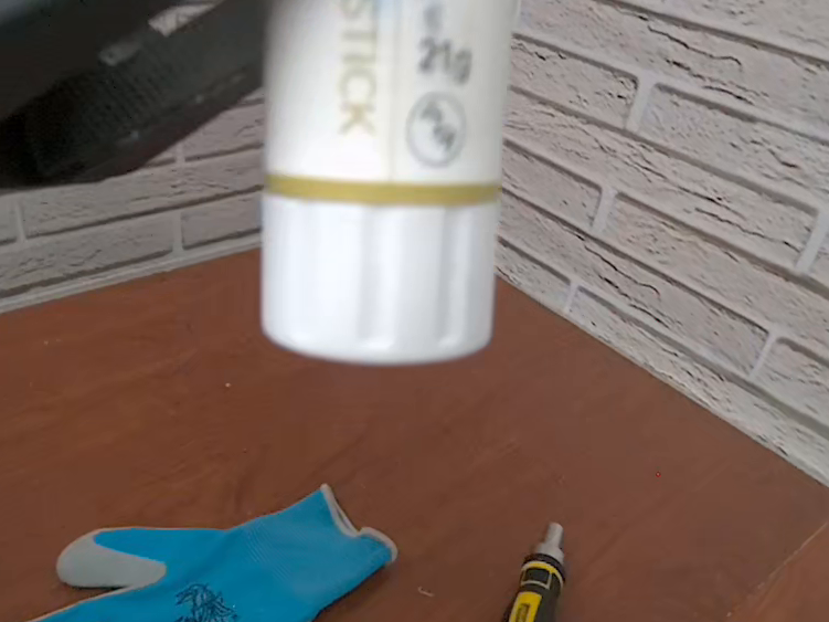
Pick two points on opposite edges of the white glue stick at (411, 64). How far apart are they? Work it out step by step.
Actual size: about 2.3 cm
Edge pixels: (265, 53), (509, 72)
Size in pixels = sqrt((509 - 265)^2 + (72 - 53)^2) = 245 px
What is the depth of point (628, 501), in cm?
51.5
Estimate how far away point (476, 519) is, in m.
0.49
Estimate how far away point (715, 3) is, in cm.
56.5
